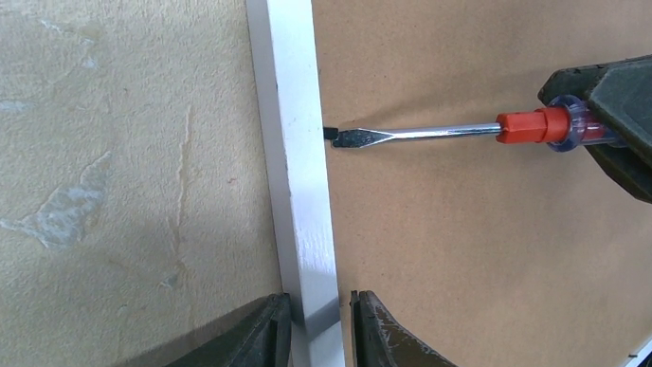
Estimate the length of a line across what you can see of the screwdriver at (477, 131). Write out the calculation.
True size ≈ 9.4 cm
Edges: (333, 146), (596, 120)
Size in pixels = √((596 - 333)² + (146 - 120)²) = 264 px
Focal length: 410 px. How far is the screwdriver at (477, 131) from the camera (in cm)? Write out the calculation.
Distance = focal length × true size / size in pixels = 410 × 9.4 / 264 = 14.6 cm
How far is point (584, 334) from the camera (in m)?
0.315
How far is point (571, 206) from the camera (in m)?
0.265
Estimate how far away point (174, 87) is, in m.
0.118
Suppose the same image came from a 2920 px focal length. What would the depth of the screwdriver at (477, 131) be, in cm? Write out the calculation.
Distance = focal length × true size / size in pixels = 2920 × 9.4 / 264 = 104.0 cm
